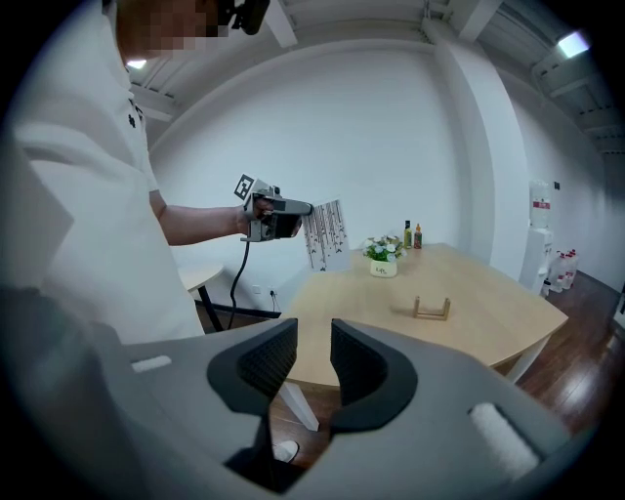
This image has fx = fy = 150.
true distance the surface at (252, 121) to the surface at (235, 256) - 1.27 meters
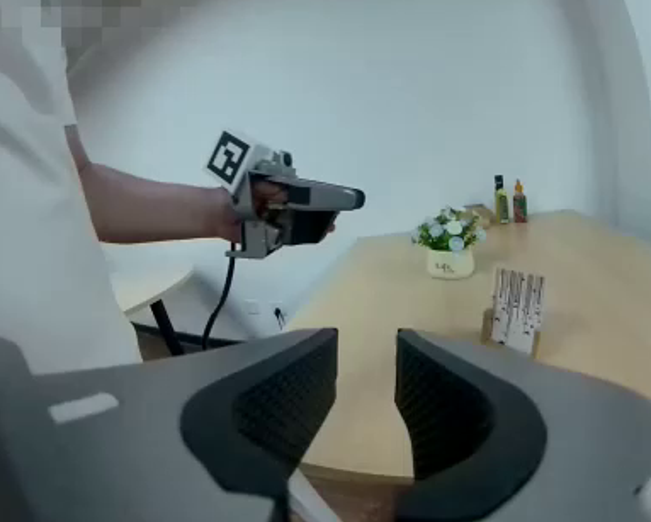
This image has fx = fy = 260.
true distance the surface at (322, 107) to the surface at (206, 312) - 1.52 meters
